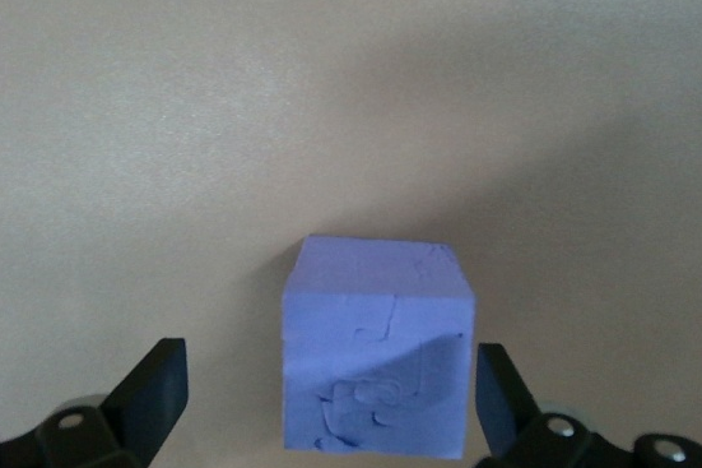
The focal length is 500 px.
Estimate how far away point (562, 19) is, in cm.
19.9
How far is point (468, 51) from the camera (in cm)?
20.2
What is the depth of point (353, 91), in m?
0.205
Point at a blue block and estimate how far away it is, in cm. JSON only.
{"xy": [377, 310], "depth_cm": 15.9}
